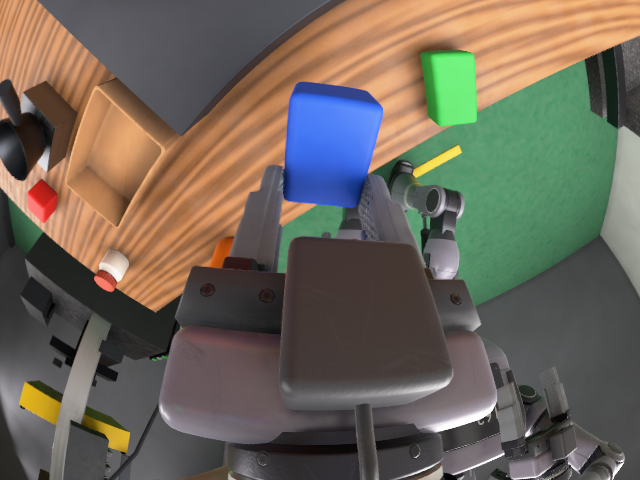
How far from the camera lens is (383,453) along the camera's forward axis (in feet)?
0.119

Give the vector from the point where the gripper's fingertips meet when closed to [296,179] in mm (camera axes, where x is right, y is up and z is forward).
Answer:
(-16, 3, -11)

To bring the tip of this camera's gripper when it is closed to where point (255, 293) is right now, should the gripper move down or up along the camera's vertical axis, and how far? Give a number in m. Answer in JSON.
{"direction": "down", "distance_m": 0.048}

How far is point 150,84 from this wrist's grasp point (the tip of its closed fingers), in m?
0.184

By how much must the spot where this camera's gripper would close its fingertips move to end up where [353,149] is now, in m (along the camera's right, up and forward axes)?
(0.016, 0.017, -0.024)

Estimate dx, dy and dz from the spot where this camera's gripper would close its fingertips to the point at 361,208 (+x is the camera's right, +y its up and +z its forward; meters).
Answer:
(0.024, -0.012, 0.003)

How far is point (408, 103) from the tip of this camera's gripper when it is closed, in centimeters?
17.6

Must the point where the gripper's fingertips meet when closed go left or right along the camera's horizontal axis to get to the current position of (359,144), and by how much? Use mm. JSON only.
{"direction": "right", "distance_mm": 19}

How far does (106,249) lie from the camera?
41.0 centimetres

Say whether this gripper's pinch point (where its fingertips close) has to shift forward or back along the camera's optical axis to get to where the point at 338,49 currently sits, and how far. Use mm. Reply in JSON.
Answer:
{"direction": "forward", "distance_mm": 47}

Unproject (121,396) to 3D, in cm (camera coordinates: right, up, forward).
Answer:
(-256.5, -202.2, 209.1)

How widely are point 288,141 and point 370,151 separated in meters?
0.045

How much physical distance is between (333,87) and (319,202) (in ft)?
0.238

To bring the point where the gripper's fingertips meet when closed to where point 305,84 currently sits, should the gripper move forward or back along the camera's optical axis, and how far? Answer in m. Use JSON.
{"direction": "back", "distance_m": 0.026}

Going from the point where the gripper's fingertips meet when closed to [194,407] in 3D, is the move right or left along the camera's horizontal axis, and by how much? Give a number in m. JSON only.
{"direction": "left", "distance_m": 0.030}

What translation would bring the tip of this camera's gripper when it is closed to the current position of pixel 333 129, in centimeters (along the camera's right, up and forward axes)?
(0.5, 2.5, -3.2)

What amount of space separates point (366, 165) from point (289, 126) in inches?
1.91

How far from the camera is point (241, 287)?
70mm

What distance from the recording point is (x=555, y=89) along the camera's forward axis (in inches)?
28.09

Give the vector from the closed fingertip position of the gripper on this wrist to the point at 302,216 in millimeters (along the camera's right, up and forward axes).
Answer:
(-96, 94, 1192)
